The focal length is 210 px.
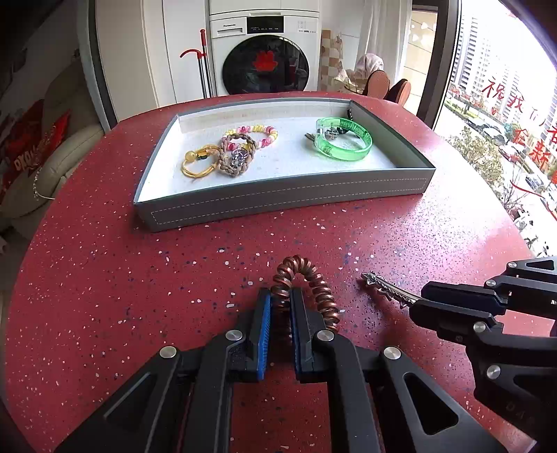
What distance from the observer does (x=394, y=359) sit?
0.06 meters

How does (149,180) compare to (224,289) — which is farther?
(149,180)

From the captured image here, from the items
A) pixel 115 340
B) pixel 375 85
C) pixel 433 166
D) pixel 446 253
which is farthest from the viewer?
pixel 375 85

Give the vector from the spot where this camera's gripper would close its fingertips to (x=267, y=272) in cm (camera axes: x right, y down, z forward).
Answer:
(-0.9, -1.1, 1.6)

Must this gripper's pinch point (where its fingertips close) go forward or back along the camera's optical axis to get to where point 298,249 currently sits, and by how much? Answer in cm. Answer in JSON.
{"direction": "forward", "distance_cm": 2.8}

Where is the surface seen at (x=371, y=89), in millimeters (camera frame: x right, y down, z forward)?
(395, -651, 709)

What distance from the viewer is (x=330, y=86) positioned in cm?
108.1

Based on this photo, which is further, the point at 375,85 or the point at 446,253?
the point at 375,85

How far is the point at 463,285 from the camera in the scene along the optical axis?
3.67 inches

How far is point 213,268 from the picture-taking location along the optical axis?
14.8 centimetres

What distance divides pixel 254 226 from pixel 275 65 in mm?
1204

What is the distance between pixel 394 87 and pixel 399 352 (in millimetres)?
1088

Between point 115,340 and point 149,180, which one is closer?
point 115,340

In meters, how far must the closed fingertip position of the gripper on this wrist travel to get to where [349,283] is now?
0.05

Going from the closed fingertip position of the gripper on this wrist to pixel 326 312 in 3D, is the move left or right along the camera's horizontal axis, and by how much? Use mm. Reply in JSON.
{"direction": "right", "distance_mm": 26}

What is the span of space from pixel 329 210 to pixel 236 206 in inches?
3.12

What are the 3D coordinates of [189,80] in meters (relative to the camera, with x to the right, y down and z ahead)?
(-0.536, -0.923, 0.918)

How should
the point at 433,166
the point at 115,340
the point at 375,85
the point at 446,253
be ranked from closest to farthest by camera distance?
the point at 115,340, the point at 446,253, the point at 433,166, the point at 375,85

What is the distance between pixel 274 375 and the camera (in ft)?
0.35

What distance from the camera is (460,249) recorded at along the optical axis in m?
0.16

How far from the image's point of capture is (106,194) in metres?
0.20

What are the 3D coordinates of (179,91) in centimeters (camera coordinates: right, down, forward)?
(-60.9, -88.0, 95.9)

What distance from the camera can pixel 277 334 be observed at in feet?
0.39

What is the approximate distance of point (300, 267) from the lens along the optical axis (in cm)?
12.9

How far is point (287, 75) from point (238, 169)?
1156 millimetres

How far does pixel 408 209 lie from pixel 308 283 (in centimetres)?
13.3

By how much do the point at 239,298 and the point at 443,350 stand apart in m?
0.15
